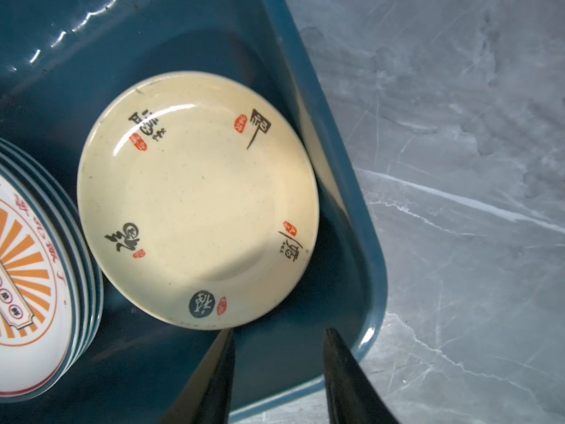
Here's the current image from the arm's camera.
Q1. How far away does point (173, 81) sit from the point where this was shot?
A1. Estimated at 13.2 cm.

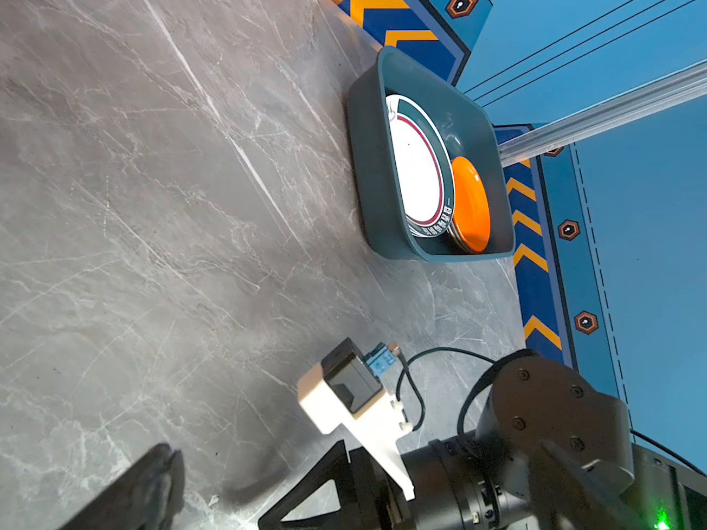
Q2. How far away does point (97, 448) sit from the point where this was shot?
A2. Estimated at 22.5 cm.

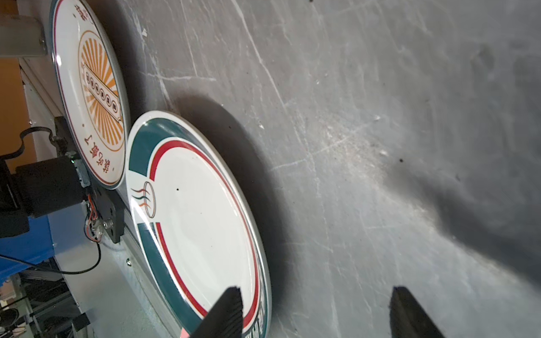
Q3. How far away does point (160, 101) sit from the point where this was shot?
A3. Estimated at 24.2 cm.

